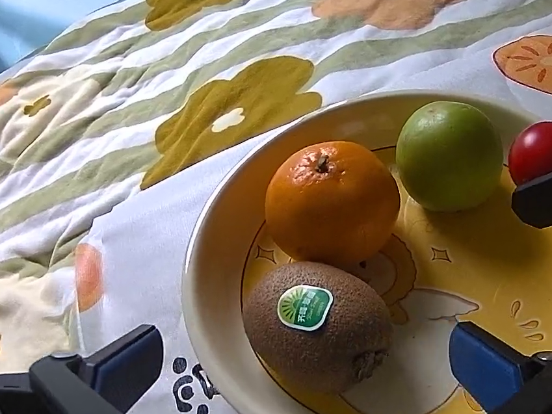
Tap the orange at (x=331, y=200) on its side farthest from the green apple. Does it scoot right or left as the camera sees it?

Right.

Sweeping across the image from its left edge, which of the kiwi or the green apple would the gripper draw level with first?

The kiwi.

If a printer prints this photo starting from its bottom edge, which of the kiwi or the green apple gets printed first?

The kiwi.

